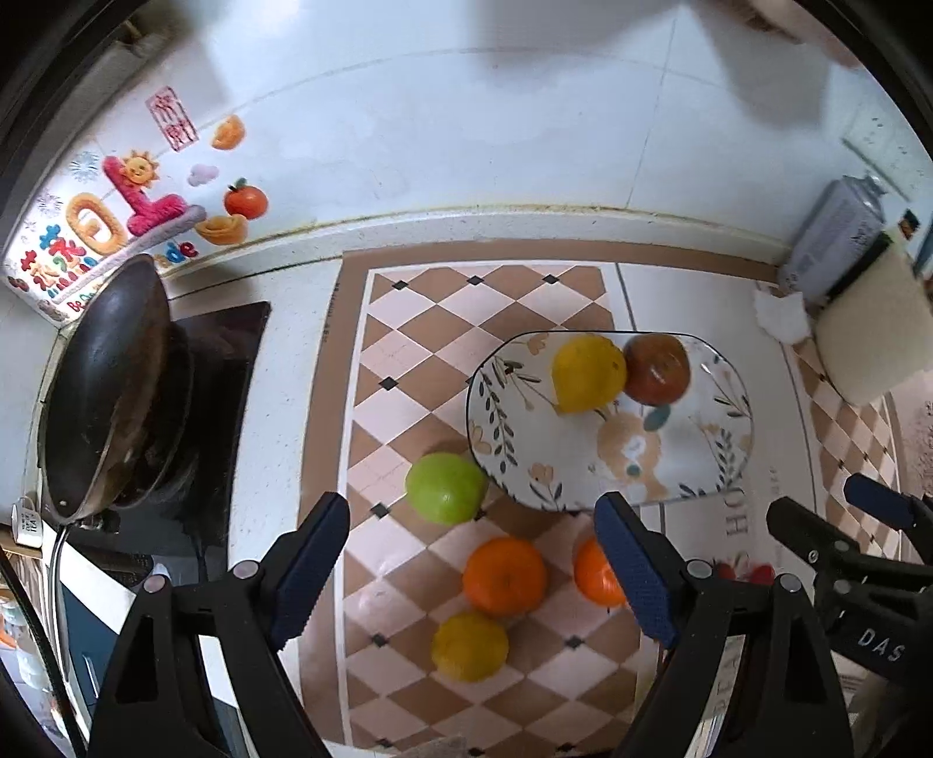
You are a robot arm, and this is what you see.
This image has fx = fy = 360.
To approach the dark stove at [179, 527] from the side facing the green fruit at [445, 488], do I come in from the left or right, in the camera view?

Right

If this photo were mirrored left to right, would the patterned plate at [688, 448] end up on the left half?

Yes

If one person said the dark stove at [179, 527] is left of the green fruit at [445, 488] and another said the green fruit at [445, 488] is left of the dark stove at [179, 527], which claim would be right, the first claim or the second claim?

The first claim

